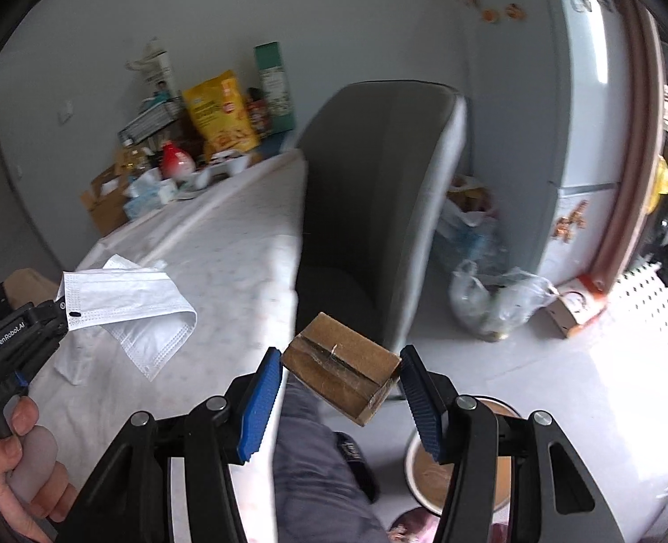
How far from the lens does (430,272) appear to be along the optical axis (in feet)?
3.972

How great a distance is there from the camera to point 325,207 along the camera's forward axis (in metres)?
0.625

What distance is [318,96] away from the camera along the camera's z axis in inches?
34.20

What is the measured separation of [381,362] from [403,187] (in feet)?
0.938

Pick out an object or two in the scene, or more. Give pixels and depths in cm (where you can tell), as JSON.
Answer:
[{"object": "round bin", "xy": [433, 473], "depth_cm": 48.2}, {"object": "grey chair", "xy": [375, 197], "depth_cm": 50.3}, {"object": "white fridge", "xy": [575, 131]}, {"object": "small cardboard box", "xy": [341, 369], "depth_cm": 10.6}, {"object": "filled clear plastic bag", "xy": [494, 300]}]

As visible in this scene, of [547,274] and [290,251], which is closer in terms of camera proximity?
[290,251]

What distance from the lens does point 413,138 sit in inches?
13.38

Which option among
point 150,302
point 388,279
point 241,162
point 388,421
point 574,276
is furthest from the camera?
point 574,276

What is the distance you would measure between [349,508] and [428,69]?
1217 mm

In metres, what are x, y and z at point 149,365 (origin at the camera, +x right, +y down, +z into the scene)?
(-0.137, 0.068, 0.161)

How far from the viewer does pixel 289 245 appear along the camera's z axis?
1.161 feet

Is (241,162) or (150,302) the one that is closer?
(150,302)

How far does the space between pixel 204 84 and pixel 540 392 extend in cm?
151.7

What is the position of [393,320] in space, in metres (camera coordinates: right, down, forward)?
(0.090, 0.074, 0.401)

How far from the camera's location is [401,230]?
0.334 m

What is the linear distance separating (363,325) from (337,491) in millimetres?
400

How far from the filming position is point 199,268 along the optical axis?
13.69 inches

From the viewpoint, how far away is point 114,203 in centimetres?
58.4
